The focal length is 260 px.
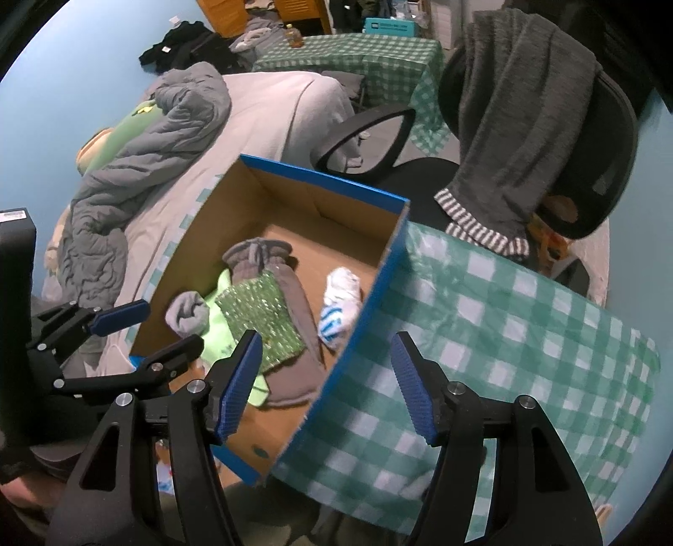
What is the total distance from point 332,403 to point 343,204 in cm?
23.2

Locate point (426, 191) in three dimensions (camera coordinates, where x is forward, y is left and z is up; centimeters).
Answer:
(57.7, -24.4, 19.7)

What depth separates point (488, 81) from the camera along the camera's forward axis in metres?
0.325

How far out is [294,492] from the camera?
0.255m

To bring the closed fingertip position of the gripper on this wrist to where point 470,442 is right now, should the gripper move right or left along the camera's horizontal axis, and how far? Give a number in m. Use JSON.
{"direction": "right", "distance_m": 0.040}

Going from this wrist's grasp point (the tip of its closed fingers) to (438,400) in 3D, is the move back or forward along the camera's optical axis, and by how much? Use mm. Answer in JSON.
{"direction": "back", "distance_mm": 55}

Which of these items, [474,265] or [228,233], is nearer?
[474,265]

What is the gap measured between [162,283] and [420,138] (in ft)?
4.484

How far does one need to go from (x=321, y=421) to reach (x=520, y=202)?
1.810ft

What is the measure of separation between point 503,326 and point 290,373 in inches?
10.25

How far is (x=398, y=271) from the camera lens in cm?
31.1

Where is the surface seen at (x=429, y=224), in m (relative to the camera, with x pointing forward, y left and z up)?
(0.550, -0.236, 0.108)

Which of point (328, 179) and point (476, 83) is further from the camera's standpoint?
point (476, 83)

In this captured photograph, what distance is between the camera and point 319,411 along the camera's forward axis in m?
0.281

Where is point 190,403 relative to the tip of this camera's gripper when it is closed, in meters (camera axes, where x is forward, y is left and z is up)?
(-0.061, 0.045, -0.006)

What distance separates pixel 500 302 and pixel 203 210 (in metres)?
0.382

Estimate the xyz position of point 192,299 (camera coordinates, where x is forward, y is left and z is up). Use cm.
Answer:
(29.2, 16.7, -3.4)

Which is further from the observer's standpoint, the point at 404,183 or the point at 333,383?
the point at 404,183

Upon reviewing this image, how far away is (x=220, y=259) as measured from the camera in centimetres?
34.2

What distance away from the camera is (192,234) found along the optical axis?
28.7 centimetres

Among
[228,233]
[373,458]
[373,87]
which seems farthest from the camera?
[373,87]

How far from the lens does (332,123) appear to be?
0.981 metres

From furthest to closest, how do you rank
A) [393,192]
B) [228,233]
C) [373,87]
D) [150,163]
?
[373,87] → [150,163] → [393,192] → [228,233]

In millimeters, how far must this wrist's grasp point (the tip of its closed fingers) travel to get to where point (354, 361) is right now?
179

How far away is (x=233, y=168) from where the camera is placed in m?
0.296

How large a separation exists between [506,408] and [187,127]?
1087 mm

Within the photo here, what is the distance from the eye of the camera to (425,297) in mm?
292
